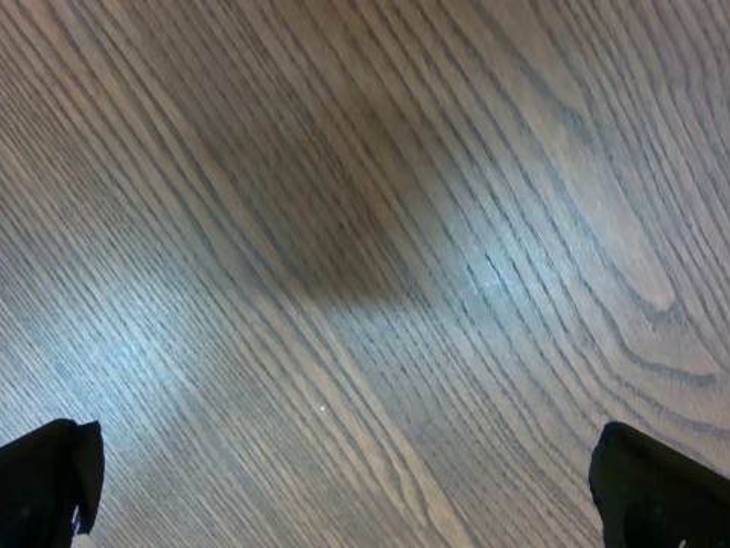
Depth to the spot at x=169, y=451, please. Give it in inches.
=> Somewhere near 8.7 inches.
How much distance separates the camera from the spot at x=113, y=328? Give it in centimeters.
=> Roughly 20.6 centimeters from the viewpoint.
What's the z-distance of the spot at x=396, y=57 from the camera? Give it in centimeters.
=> 18.3 centimeters from the camera.
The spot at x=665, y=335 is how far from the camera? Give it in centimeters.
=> Somewhere near 21.3 centimeters.
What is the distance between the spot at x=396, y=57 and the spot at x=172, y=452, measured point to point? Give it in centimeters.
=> My estimate is 19.5 centimeters.
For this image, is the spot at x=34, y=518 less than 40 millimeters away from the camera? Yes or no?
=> no
